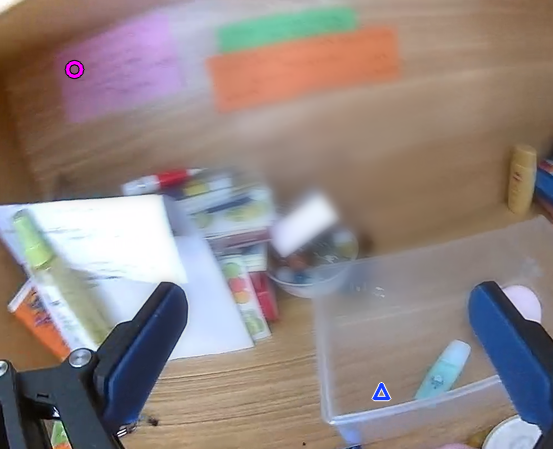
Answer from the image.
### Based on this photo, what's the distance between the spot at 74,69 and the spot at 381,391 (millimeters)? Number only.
449

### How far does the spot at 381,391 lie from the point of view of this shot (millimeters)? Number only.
274

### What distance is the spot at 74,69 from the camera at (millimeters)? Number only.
304

